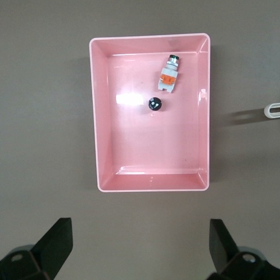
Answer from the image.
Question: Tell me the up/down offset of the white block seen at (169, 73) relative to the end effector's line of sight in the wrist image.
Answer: 19.1 cm up relative to the gripper axis.

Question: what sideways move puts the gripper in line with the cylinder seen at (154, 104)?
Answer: It comes to 0.7 cm to the right.

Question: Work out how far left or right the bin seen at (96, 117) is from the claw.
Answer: From here, 11.8 cm to the left.

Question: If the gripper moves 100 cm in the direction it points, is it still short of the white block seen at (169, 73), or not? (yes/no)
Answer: no

